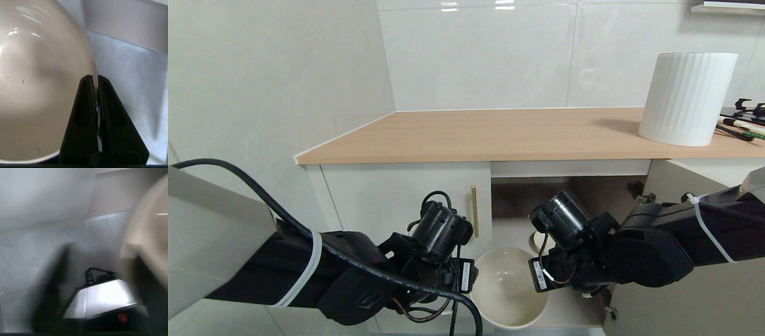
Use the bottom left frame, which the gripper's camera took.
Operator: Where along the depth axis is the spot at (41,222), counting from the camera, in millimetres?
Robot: 511 mm
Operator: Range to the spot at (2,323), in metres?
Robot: 0.641 m
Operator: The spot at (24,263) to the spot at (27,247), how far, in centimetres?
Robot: 7.5 cm
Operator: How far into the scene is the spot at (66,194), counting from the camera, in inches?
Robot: 13.9 in
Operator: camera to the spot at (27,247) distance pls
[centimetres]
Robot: 68.3 cm
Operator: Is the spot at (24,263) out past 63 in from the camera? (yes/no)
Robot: no
